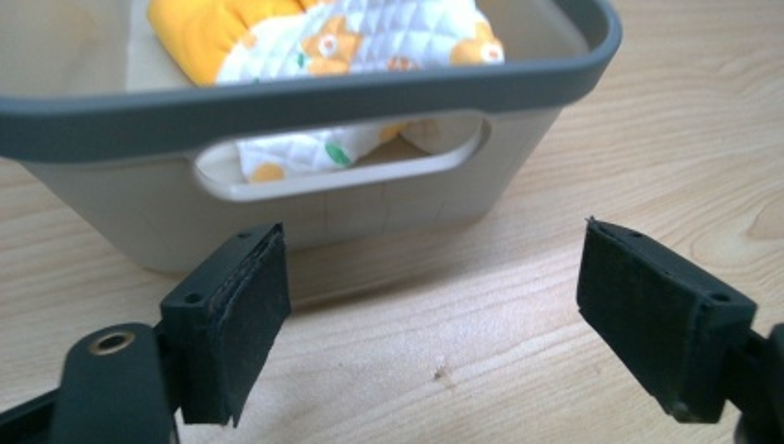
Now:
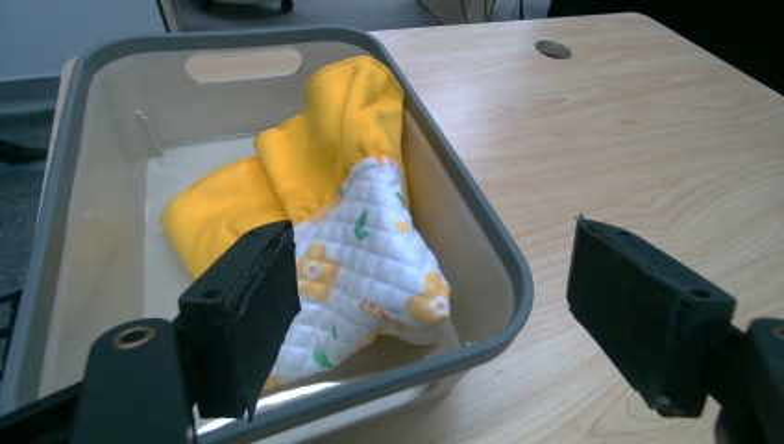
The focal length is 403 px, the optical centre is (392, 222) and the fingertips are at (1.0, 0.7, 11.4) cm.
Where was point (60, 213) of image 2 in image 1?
out of view
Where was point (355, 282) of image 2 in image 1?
[384, 43]
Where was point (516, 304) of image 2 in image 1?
[594, 46]
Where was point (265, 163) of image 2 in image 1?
out of view
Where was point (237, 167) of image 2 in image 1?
out of view
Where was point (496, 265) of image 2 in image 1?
[561, 28]
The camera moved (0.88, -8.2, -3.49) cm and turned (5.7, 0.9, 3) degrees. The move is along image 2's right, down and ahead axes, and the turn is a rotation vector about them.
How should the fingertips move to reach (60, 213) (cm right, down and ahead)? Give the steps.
Match in image 1: out of view, so can't triangulate
Estimated depth ≈ 17.5 cm
Right of the camera ≈ -14.6 cm
Down from the camera ≈ -0.4 cm
From the fingertips = (right, down, depth) − fingertips = (-14.6, -0.4, 17.5) − (1.0, 0.7, 11.4) = (-15.6, -1.1, 6.1) cm
Between the fingers? no
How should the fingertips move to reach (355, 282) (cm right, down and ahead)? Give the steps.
Match in image 1: (384, 43)
Lens distortion: small
With the camera's turn undone = (384, 43) rotated by (-5.7, -0.9, -3) degrees = (370, 90)
Parallax in y = 90 − 282 = -192 px
Pixels from centre = 90 − 222 = -132 px
Depth = (focal length × move down − pixels from centre × move ahead) ÷ parallax = (403 × (-8.2) − (-132) × (-3.49)) ÷ (-192) = (-3304.6 − 460.68) ÷ (-192) = -3765.28 ÷ (-192) = 19.6 cm
Right of the camera = (x − centre x) × depth ÷ focal length = (355 − 392) × 19.6 ÷ 403 = -1.8 cm
Down from the camera = (y − centre y) × depth ÷ focal length = (282 − 222) × 19.6 ÷ 403 = 2.9 cm
From the fingertips = (right, down, depth) − fingertips = (-1.8, 2.9, 19.6) − (1.0, 0.7, 11.4) = (-2.8, 2.2, 8.2) cm
Between the fingers? no
